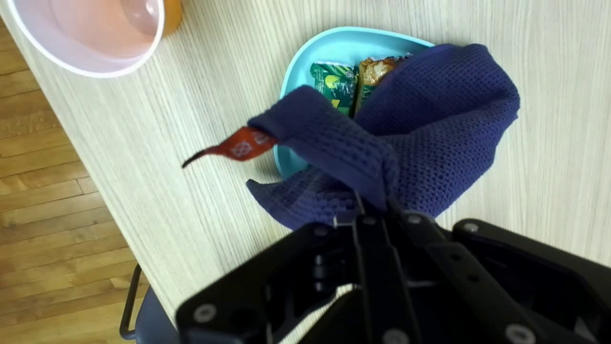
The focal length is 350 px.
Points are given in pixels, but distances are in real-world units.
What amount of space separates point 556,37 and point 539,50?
0.021 meters

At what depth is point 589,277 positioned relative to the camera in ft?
0.306

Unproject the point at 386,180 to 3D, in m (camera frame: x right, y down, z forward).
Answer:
(0.033, 0.005, 0.147)

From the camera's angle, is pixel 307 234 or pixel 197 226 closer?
pixel 307 234

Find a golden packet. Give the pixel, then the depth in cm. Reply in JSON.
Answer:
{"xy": [374, 71], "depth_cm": 34.0}

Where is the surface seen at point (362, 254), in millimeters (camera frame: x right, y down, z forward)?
(15, 24, 97)

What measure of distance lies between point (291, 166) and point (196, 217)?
0.449ft

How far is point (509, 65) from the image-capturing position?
0.378 metres

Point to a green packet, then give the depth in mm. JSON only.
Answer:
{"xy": [332, 81], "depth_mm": 339}

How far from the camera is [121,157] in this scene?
1.254 ft

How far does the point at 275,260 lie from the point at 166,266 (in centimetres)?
39.2

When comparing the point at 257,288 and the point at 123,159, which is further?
the point at 123,159

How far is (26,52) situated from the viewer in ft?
1.086

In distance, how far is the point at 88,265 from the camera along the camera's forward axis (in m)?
1.278

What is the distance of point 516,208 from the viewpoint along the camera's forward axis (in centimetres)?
45.4

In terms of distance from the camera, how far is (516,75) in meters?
0.383

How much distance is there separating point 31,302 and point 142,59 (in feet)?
5.090

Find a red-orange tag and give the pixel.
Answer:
(243,143)

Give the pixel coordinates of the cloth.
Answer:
(448,114)

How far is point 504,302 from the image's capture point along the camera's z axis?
78 millimetres

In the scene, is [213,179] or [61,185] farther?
[61,185]
